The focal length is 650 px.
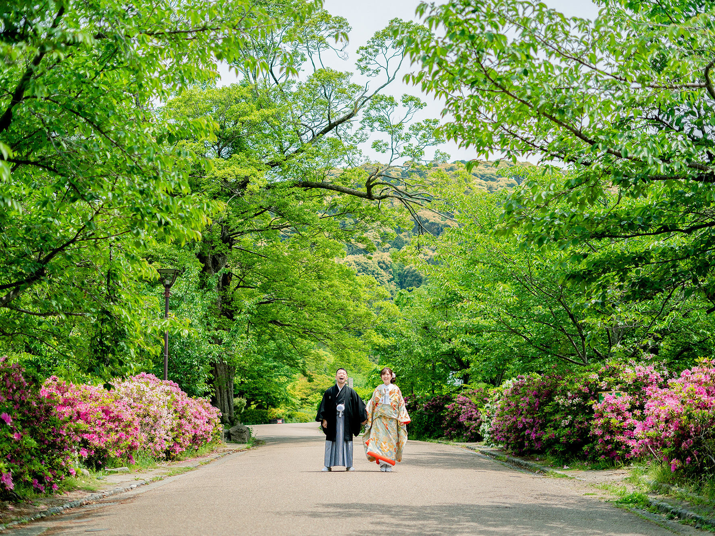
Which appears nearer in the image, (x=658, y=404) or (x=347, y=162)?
(x=658, y=404)

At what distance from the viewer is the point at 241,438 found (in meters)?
23.3

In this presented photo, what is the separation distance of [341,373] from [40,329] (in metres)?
5.78

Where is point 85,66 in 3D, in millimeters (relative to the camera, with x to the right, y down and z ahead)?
(-2897, -2147, 6936)

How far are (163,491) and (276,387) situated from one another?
40.0m

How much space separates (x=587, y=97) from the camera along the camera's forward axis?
288 inches

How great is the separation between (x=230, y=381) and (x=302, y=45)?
1358 cm

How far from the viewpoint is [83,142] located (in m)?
6.94

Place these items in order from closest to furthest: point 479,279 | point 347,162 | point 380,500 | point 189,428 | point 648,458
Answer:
point 380,500 < point 648,458 < point 189,428 < point 479,279 < point 347,162

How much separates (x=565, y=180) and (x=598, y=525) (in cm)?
462

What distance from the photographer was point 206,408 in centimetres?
1896

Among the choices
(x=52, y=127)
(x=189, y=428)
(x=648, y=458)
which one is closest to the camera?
(x=52, y=127)

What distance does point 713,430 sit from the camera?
8577 mm

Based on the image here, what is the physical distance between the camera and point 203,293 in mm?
21804

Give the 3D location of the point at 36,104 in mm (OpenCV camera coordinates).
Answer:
(-3176, -1618, 6430)

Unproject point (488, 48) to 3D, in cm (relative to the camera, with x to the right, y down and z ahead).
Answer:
(144, -241, 716)

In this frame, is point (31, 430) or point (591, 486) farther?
point (591, 486)

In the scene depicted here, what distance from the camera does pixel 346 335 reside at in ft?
91.9

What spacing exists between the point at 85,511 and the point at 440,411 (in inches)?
995

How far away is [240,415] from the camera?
1994 inches

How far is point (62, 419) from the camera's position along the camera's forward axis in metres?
9.14

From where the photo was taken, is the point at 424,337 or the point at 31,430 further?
the point at 424,337

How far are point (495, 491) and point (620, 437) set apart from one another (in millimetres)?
3398
